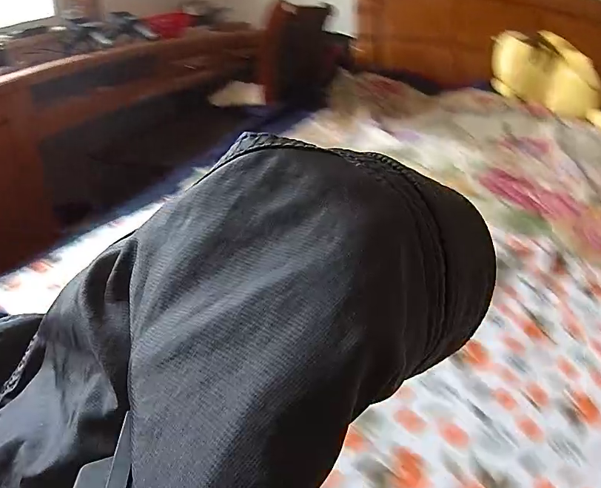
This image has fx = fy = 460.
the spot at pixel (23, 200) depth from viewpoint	0.97 meters.
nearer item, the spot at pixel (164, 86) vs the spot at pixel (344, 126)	The spot at pixel (344, 126).
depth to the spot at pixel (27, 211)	0.98 meters.
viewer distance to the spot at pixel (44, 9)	1.36 meters.
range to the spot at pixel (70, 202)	1.20 meters.
